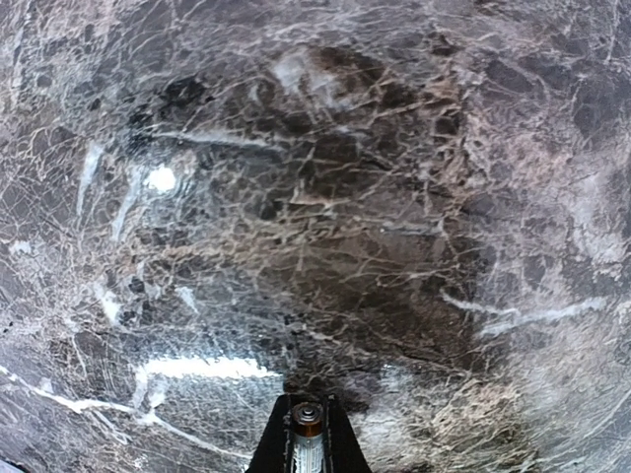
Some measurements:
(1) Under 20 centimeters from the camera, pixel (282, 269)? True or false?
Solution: True
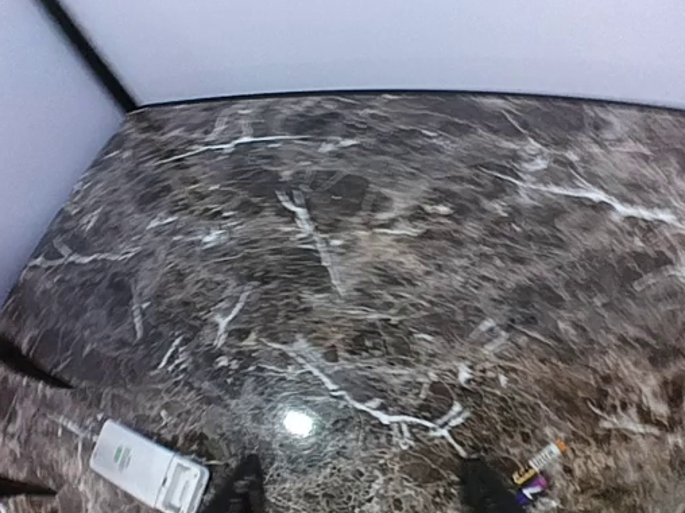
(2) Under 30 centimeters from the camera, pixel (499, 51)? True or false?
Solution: False
